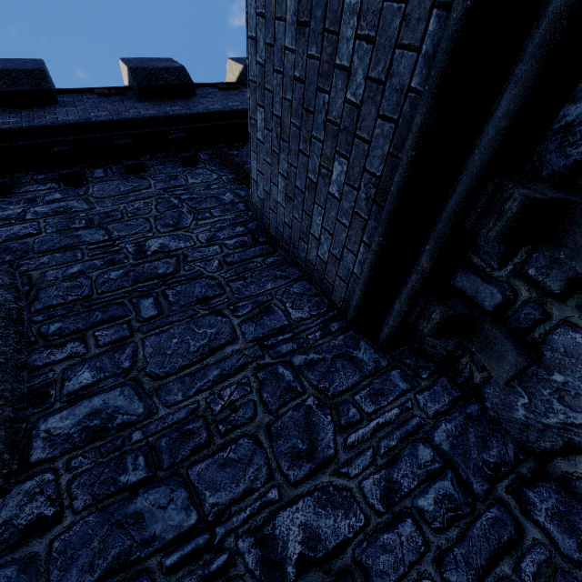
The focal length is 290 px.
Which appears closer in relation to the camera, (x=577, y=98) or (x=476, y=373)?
(x=577, y=98)

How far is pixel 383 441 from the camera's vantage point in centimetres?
243

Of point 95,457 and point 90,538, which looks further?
point 95,457

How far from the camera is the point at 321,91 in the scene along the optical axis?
2.43m

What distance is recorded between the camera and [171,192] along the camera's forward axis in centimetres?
497

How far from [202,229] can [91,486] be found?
126 inches

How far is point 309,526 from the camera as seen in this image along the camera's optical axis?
2.00 meters

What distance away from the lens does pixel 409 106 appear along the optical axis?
6.00 feet

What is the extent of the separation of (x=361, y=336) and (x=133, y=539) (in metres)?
2.47

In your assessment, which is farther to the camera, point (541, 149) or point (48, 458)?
point (48, 458)

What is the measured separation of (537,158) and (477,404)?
210 centimetres

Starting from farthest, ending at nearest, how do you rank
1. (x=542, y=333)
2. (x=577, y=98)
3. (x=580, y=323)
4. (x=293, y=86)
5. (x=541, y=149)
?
1. (x=293, y=86)
2. (x=542, y=333)
3. (x=580, y=323)
4. (x=541, y=149)
5. (x=577, y=98)

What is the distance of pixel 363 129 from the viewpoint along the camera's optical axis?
7.20ft

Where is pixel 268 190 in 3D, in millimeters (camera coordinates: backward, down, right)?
(-3844, -1327, -294)

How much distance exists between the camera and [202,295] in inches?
134

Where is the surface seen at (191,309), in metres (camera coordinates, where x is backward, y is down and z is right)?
(-3.24, 0.21, -1.11)

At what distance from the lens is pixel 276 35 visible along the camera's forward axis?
2.67 metres

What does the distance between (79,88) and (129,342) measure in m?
7.40

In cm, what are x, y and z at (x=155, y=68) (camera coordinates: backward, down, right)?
(-712, -544, -333)

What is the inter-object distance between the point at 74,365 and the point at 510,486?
3.83 metres

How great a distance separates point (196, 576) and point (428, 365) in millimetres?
2520

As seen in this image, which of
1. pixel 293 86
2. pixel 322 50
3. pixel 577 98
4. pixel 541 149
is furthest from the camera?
pixel 293 86

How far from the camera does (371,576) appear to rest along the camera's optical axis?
1853mm
